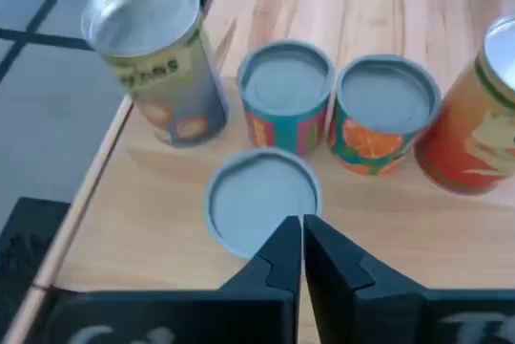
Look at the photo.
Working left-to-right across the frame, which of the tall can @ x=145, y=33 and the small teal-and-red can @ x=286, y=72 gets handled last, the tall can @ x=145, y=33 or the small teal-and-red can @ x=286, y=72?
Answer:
the small teal-and-red can
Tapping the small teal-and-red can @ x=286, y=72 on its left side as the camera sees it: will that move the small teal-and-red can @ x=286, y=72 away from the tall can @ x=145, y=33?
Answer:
yes
